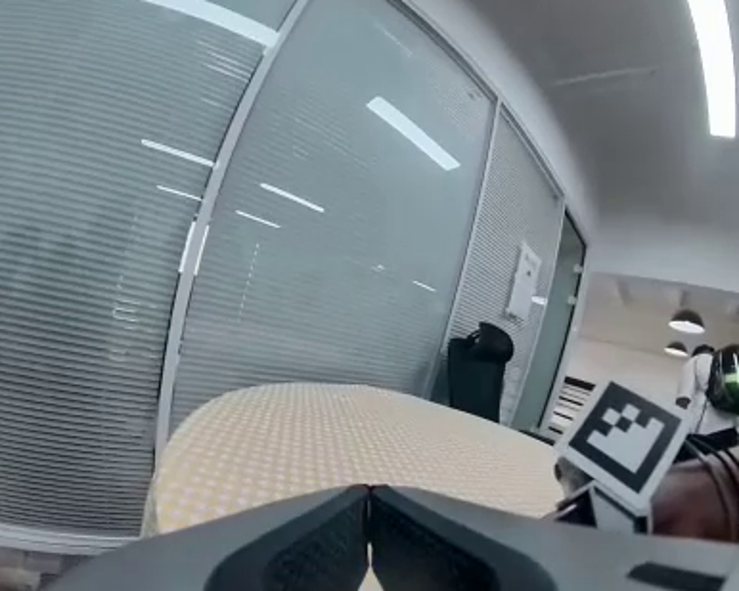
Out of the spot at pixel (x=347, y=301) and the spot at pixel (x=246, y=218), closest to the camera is the spot at pixel (x=246, y=218).
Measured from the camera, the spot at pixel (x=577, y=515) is 4.3 inches away.
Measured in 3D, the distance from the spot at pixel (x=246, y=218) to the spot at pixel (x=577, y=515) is 34.7 inches.
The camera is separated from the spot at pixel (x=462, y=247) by 53.0 inches.
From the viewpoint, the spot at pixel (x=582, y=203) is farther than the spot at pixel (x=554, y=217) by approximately 14.1 inches.
